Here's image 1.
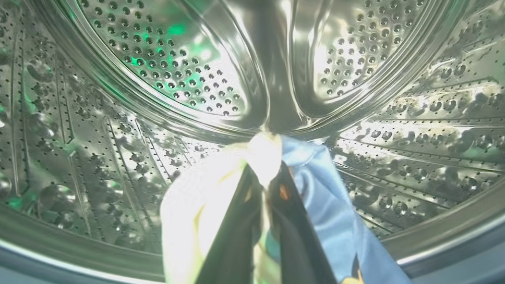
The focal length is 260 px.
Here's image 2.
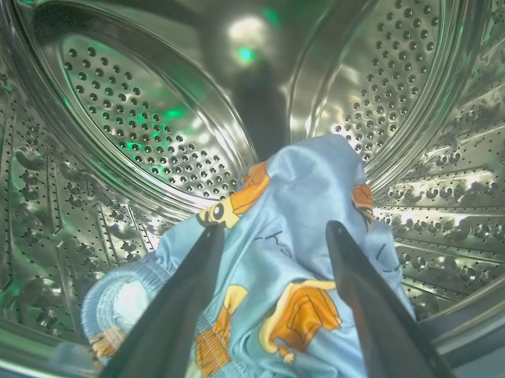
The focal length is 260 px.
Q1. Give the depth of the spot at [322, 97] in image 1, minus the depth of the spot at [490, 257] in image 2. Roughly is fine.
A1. 190 millimeters

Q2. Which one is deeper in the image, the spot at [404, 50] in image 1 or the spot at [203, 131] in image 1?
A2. The spot at [203, 131] in image 1

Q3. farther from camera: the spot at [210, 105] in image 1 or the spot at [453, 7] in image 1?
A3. The spot at [210, 105] in image 1

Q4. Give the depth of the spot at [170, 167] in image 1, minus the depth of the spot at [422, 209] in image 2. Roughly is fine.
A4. 57 millimeters

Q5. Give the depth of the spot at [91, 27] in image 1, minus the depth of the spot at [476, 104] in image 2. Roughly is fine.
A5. 80 millimeters

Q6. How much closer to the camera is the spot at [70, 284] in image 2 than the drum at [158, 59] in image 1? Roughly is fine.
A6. 114 millimeters

